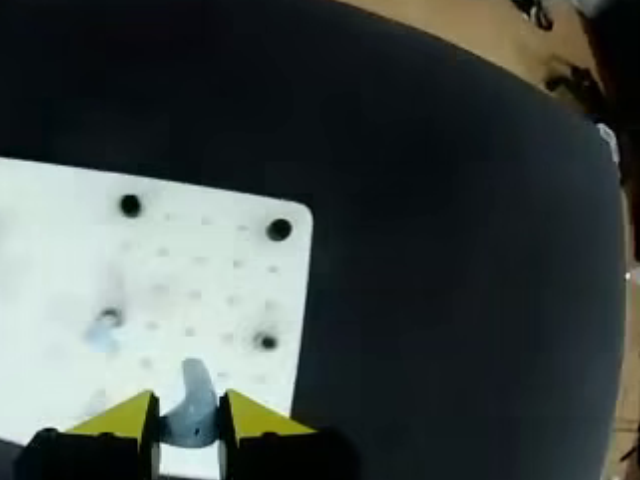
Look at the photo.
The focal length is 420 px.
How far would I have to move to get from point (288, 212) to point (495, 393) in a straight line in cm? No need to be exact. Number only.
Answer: 20
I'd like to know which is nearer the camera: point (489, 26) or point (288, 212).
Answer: point (288, 212)
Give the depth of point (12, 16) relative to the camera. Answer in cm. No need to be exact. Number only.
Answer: 21
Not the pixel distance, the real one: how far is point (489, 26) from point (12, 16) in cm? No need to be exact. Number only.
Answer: 179
